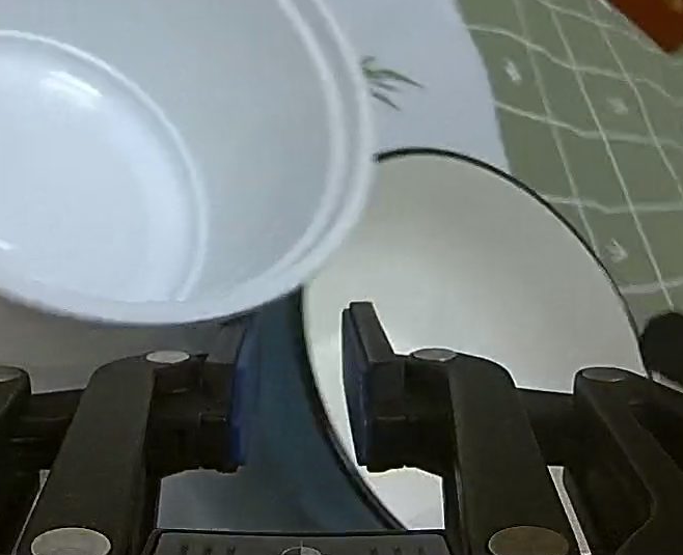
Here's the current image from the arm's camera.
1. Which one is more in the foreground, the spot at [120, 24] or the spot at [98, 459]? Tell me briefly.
The spot at [98, 459] is the nearer one.
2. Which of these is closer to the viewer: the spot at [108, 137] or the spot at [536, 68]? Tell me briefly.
The spot at [108, 137] is nearer.
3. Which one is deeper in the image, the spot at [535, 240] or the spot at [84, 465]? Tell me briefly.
My answer is the spot at [535, 240].
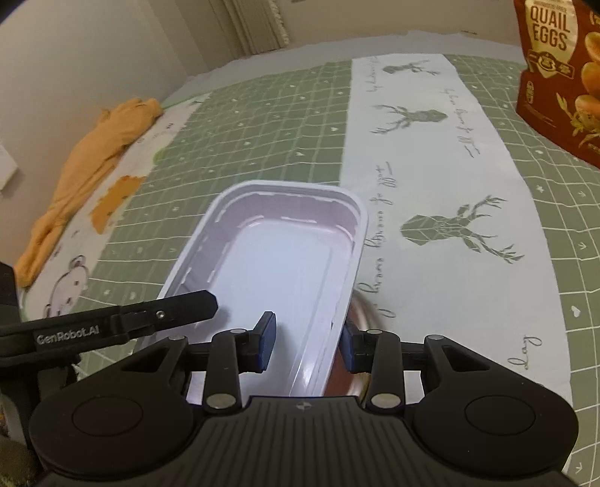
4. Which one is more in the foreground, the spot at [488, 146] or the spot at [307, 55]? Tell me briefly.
The spot at [488, 146] is the nearer one.
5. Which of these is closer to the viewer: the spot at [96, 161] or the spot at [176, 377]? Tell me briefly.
The spot at [176, 377] is nearer.
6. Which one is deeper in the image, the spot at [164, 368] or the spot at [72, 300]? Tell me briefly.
My answer is the spot at [72, 300].
